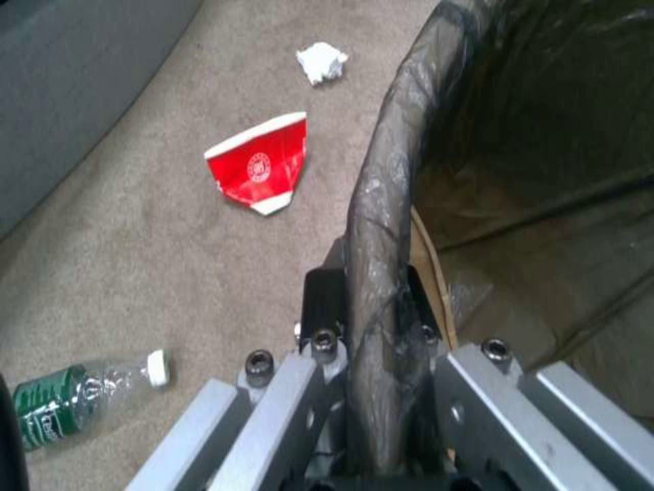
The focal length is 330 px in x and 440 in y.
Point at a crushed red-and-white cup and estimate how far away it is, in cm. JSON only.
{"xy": [255, 166], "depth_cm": 51.9}
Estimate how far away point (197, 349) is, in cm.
44.7
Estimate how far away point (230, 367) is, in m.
0.439
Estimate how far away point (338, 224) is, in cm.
52.6
